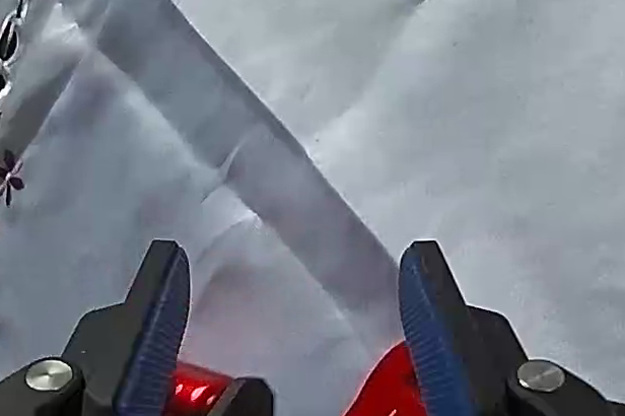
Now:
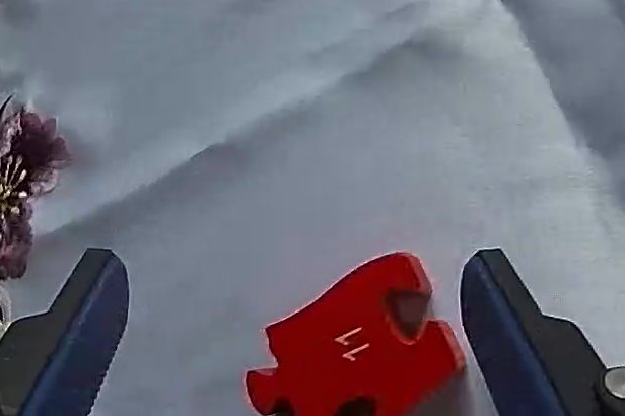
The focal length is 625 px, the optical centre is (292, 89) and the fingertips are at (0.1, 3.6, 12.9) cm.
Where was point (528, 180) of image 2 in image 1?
[316, 349]
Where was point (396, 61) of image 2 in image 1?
[210, 292]
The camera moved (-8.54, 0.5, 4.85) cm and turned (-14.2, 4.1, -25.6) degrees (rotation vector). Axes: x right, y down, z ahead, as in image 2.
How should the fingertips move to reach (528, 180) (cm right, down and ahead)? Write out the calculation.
Match in image 1: (316, 349)
Lens distortion: large, but it has little effect on this depth
Without the rotation = (316, 349) rotated by (14.2, -4.1, 25.6) degrees = (197, 163)
Parallax in x = 197 - 528 = -331 px
Pixels from centre = 197 - 292 = -95 px
Depth = (focal length · move right - pixels from centre · move ahead) / parallax = (625 · (-8.54) - (-95) · 4.85) / (-331) = (-5337.5 - (-460.75)) / (-331) = -4876.75 / (-331) = 14.7 cm
Right of the camera ≈ 5.9 cm
Down from the camera ≈ 2.3 cm
Offset = (right, down, depth) - fingertips = (5.9, 2.3, 14.7) - (0.1, 3.6, 12.9) = (5.8, -1.3, 1.8) cm
Between the fingers? no
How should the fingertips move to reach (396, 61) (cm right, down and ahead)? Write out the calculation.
Match in image 1: (210, 292)
Lens distortion: small
Without the rotation = (210, 292) rotated by (14.2, -4.1, 25.6) degrees = (125, 74)
Parallax in x = 125 - 396 = -271 px
Pixels from centre = 125 - 292 = -167 px
Depth = (focal length · move right - pixels from centre · move ahead) / parallax = (625 · (-8.54) - (-167) · 4.85) / (-271) = (-5337.5 - (-809.95)) / (-271) = -4527.55 / (-271) = 16.7 cm
Right of the camera = (x - centre x) · depth / focal length = (396 - 292) · 16.7 / 625 = 2.8 cm
Down from the camera = (y - centre y) · depth / focal length = (61 - 89) · 16.7 / 625 = -0.7 cm
Offset = (right, down, depth) - fingertips = (2.8, -0.7, 16.7) - (0.1, 3.6, 12.9) = (2.7, -4.3, 3.8) cm
Between the fingers? no
